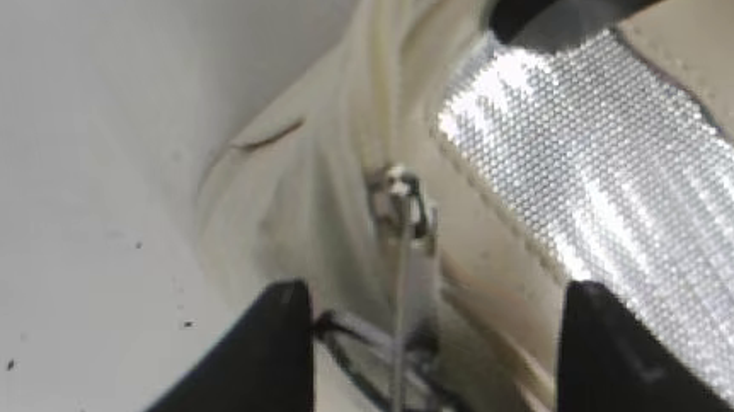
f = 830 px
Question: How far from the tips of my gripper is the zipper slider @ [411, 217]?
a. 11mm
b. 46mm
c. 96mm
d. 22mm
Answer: d.

